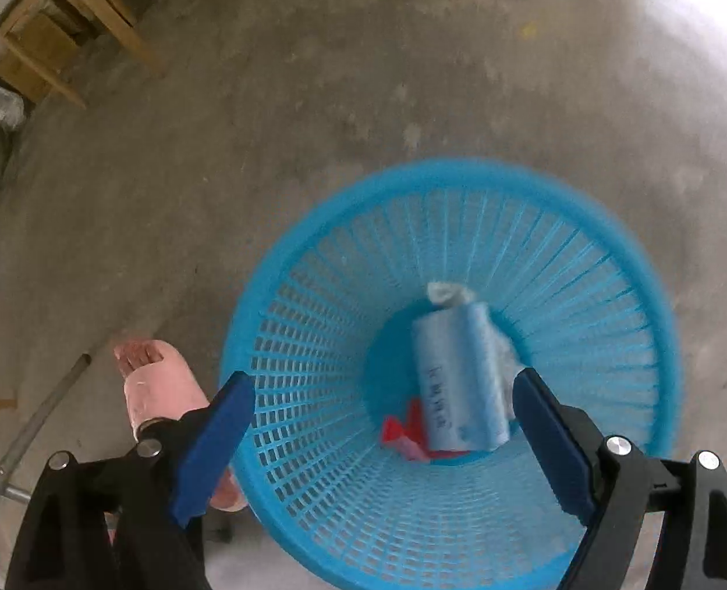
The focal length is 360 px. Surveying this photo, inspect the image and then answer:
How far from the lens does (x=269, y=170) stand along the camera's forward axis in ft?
1.538

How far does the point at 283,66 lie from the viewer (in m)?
0.502

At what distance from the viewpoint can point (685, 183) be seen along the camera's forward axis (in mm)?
333

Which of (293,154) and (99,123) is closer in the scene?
(293,154)

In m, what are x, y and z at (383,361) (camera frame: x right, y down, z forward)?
(0.020, 0.067, 0.356)

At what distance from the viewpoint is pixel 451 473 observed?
0.955 ft

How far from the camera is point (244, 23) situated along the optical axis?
0.558 metres

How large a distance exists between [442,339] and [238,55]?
0.618 metres

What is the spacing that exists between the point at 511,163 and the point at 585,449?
405 millimetres

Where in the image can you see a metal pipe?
[22, 446]

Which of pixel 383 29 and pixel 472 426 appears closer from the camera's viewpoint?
pixel 472 426

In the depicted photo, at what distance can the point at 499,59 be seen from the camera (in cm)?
42.0

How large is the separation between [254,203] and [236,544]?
0.491m

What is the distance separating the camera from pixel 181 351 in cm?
46.1

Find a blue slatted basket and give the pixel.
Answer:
[634, 341]

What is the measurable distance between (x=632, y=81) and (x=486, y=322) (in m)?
0.480

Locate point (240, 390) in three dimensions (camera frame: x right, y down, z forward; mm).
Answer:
(-38, 30, 104)

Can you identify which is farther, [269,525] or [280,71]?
[280,71]

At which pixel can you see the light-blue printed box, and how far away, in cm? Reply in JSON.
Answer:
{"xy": [459, 376], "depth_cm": 30.8}

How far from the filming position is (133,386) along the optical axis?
0.380m
